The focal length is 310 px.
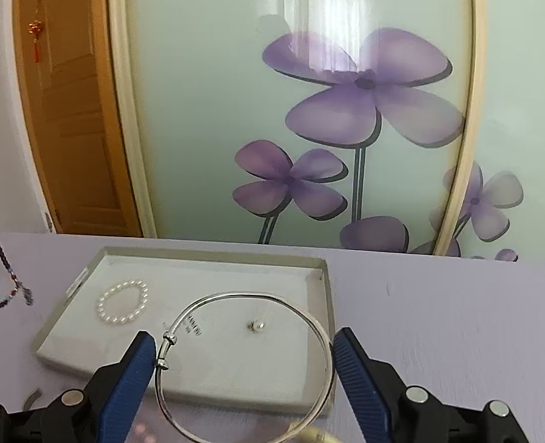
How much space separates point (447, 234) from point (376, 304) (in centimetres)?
55.9

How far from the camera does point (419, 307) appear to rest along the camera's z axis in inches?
12.89

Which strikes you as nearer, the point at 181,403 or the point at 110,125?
the point at 181,403

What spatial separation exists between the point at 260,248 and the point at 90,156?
1281 mm

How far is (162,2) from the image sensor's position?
529 mm

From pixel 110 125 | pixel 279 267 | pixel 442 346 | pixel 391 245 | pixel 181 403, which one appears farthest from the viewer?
pixel 391 245

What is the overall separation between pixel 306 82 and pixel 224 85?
0.18 meters

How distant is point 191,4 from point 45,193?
1.56 meters

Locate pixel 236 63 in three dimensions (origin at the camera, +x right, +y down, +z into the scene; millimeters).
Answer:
(-70, -347, 604)

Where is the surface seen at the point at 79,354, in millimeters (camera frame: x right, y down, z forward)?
(-198, 133, 249)

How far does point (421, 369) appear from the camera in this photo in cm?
25.1

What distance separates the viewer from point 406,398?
65 millimetres

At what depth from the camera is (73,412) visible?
0.05m

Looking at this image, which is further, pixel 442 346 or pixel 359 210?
pixel 359 210

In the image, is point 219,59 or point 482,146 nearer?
point 219,59

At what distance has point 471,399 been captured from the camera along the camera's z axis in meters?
0.21

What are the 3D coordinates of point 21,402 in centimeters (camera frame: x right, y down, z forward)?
(-24.4, 17.1, 18.4)

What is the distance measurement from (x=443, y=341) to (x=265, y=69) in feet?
1.95

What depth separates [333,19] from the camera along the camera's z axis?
54.1 centimetres

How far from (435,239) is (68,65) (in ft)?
5.38

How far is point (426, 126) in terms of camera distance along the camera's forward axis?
2.086 feet

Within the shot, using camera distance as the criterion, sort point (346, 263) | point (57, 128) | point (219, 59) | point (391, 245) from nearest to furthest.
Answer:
point (346, 263)
point (219, 59)
point (391, 245)
point (57, 128)

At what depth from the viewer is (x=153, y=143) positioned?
0.71 metres
